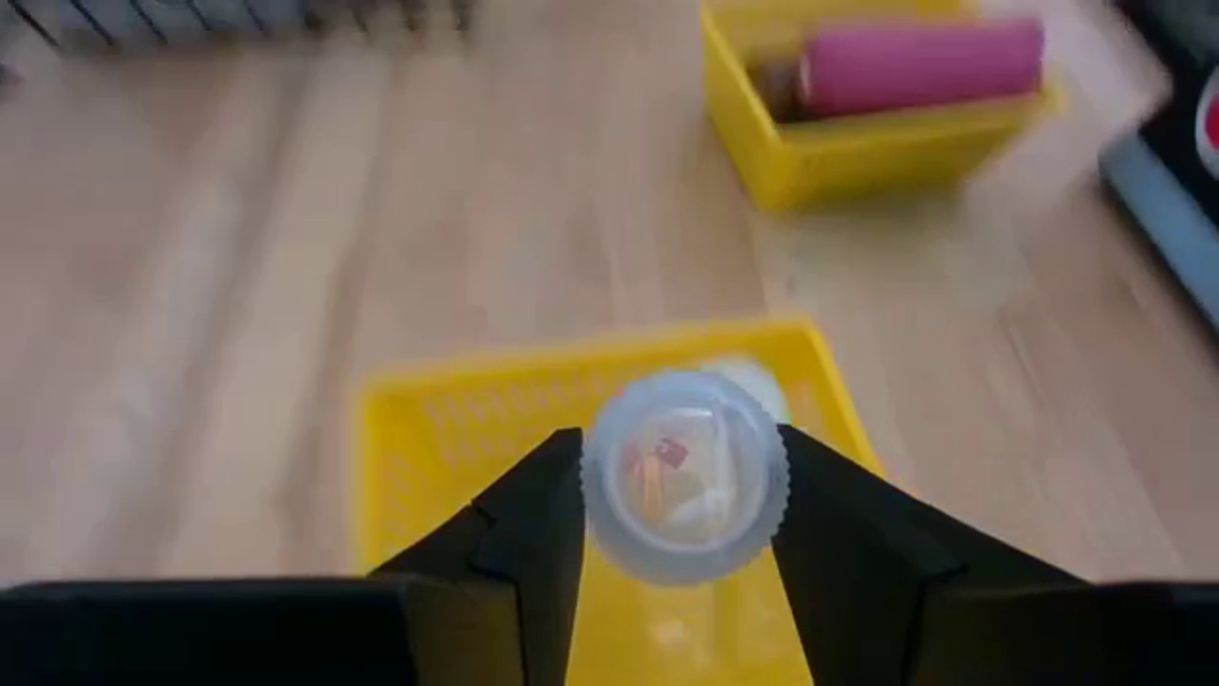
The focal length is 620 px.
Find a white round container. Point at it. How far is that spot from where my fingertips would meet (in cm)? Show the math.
Where the fingertips would meet: pixel (673, 452), depth ~ 10.9 cm
White round container: pixel (682, 473), depth ~ 9.4 cm
Ahead = object depth - fingertip depth = 9.4 - 10.9 = -1.5 cm
Right of the fingertips ~ 0.0 cm
Down from the fingertips ~ 0.1 cm
Total distance = sqrt(ahead**2 + right**2 + down**2) = sqrt((-1.5)**2 + 0.0**2 + 0.1**2) = 1.5 cm
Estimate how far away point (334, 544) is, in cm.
22.0
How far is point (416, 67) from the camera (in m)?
0.372
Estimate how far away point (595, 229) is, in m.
0.309
